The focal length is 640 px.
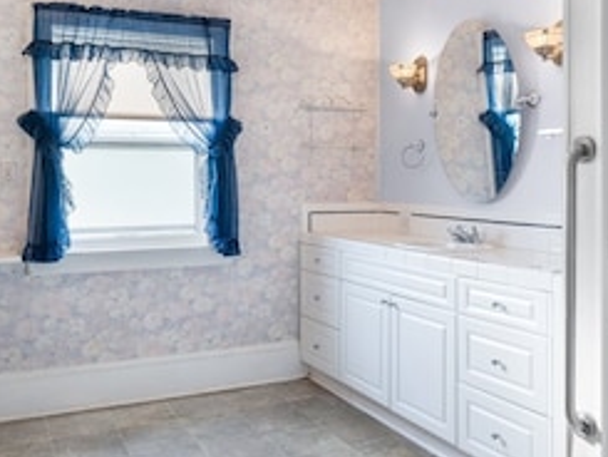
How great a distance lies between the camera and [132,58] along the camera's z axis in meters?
3.39

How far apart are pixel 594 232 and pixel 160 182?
2451 mm

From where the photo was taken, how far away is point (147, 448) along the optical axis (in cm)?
301

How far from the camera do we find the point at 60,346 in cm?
341

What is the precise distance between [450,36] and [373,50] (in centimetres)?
75

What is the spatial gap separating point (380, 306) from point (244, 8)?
191cm

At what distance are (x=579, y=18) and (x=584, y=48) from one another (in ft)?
0.30

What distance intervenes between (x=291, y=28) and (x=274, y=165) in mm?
857

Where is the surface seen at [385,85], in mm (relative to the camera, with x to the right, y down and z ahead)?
(521, -948, 4112)

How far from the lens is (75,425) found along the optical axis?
3.26m

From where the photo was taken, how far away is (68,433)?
124 inches

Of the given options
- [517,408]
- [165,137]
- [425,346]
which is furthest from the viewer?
[165,137]

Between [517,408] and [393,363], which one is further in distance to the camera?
[393,363]

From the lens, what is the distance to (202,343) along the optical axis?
3.75 meters

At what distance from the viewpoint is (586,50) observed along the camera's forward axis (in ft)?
6.10

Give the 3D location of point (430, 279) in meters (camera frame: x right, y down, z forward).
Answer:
(0.56, 0.21, 2.95)

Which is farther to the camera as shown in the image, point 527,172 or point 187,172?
point 187,172

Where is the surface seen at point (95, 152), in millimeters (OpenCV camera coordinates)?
(-1175, -435, 3465)

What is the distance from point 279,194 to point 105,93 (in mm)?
1200

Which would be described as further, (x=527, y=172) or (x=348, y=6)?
(x=348, y=6)

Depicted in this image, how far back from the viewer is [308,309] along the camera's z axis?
3.91m

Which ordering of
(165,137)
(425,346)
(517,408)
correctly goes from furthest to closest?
(165,137) > (425,346) > (517,408)

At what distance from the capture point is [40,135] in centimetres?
317
